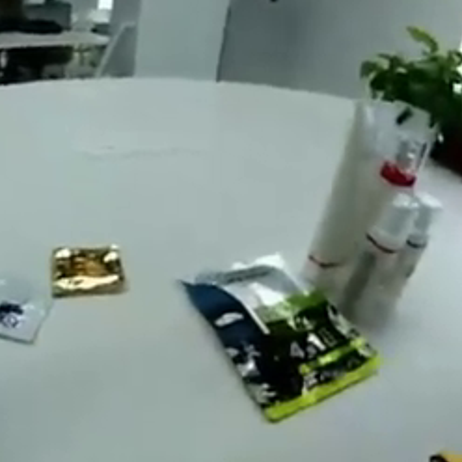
What width must the gripper clear to close on the square gold foil packet? Measure in inches. Around 2.5 inches.
what is distance of the square gold foil packet to the camera
Measure in inches. Around 13.7 inches.
distance from camera to the potted green plant? Measure in inches. Around 30.7 inches.
